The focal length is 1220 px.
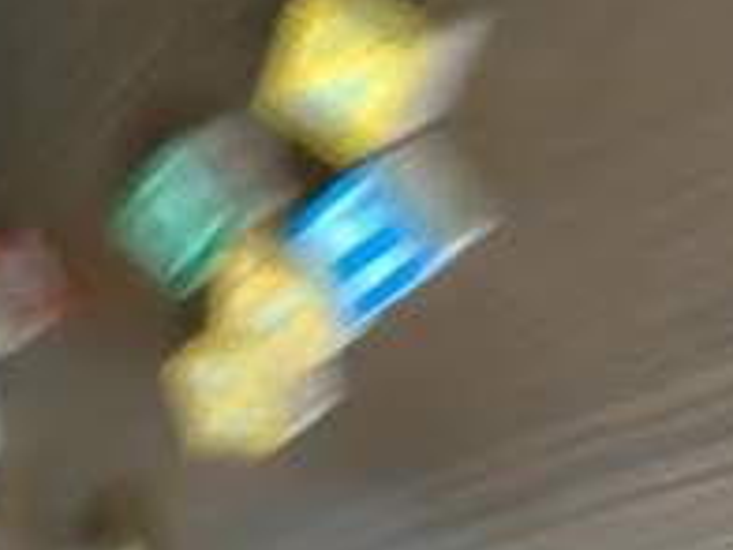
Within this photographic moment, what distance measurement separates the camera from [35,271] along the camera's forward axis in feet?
1.350

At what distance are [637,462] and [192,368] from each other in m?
0.129

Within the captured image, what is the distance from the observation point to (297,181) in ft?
1.141

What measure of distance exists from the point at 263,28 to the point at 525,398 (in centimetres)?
12.3

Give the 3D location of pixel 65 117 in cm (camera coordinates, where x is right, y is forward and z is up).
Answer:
(-9.3, 38.9, 4.8)

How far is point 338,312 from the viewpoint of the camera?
0.319 metres

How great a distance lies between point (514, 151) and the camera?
0.311 meters

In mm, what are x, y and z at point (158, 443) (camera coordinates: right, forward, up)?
(-71, 418, -58)

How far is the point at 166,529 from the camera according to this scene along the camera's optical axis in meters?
0.431

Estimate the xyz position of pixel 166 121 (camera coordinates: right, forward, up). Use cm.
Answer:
(-5.9, 36.8, 4.4)

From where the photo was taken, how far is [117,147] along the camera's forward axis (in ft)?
1.253

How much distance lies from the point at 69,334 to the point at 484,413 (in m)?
0.159

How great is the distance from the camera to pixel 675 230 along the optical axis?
0.295m

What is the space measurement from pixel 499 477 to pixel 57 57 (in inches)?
7.25

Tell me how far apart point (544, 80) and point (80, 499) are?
0.818 feet

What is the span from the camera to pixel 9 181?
413 millimetres

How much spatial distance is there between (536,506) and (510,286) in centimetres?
6.7

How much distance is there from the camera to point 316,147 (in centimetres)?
34.1
